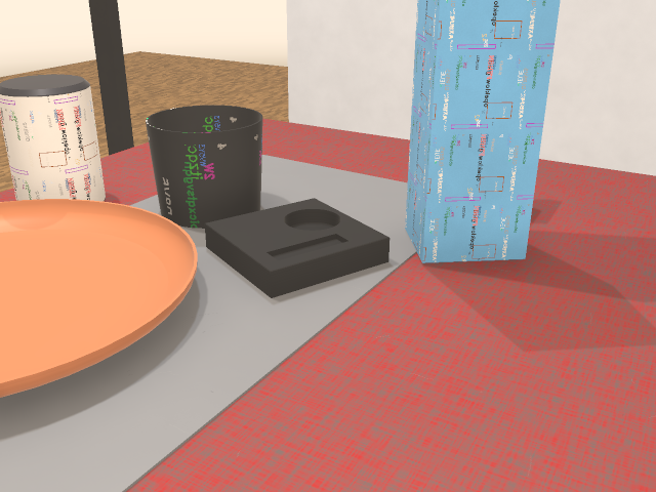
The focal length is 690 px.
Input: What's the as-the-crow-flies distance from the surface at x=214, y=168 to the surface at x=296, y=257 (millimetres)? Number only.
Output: 123
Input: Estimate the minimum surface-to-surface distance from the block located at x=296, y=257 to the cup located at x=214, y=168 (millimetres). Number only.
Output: 27
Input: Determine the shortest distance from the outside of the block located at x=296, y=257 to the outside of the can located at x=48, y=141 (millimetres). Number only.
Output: 134
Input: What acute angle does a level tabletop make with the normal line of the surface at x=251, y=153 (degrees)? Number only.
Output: 3
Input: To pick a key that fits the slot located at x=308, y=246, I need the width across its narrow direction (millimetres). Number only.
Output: 16
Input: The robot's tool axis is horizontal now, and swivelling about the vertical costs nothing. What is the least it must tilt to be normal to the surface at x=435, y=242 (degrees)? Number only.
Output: 0
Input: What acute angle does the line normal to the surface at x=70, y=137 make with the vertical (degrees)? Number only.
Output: 90
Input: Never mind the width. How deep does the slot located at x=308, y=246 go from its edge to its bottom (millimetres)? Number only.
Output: 4
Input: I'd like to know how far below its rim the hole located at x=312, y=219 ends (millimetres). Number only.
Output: 11
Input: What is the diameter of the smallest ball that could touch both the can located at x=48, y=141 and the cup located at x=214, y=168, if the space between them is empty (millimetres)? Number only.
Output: 50
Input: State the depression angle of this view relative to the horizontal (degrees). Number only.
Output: 24
